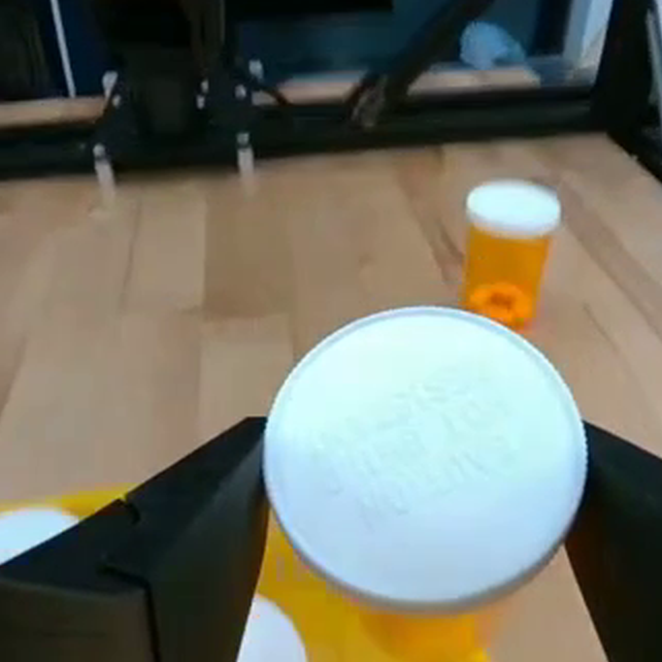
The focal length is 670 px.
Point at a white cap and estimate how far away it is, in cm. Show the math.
Location: (423, 456)
Endpoints: (265, 458), (584, 458)
Apparent size = 584 − 265 = 319 px
Actual size ≈ 4.4 cm
Depth = focal length × actual size ÷ apparent size = 670 × 4.4 ÷ 319 = 9.2 cm
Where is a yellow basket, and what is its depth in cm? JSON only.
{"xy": [328, 615], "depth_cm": 22.8}
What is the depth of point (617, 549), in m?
0.08
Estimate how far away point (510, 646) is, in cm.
22.3
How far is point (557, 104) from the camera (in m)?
0.55
